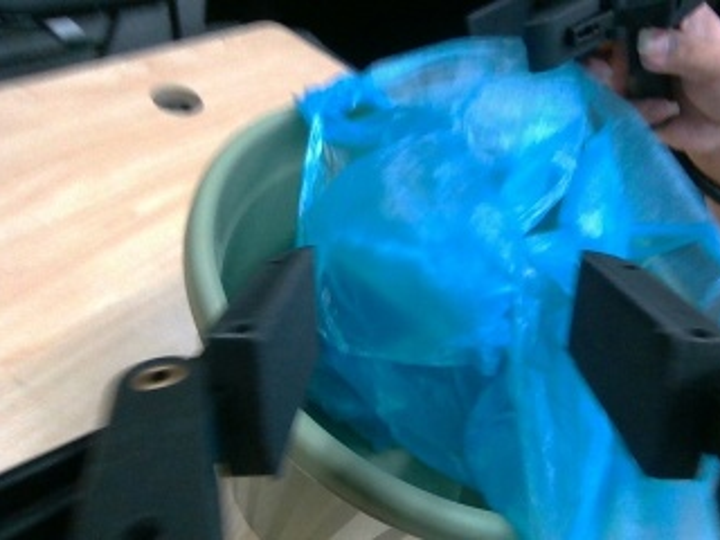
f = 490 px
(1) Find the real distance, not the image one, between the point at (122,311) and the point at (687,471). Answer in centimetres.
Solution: around 35.7 cm
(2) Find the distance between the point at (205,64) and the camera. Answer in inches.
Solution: around 23.1 in
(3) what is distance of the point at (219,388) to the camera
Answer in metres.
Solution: around 0.075 m
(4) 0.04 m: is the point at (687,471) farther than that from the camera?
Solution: yes
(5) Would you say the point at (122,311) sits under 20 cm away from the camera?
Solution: no
